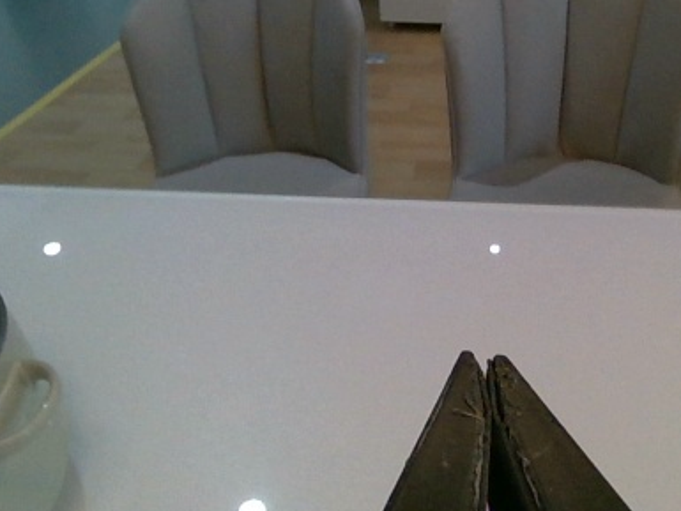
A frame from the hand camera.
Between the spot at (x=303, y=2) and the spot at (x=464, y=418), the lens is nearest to the spot at (x=464, y=418).
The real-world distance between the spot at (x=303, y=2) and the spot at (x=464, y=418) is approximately 120.4 centimetres.
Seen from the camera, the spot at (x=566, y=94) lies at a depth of 121.3 centimetres.
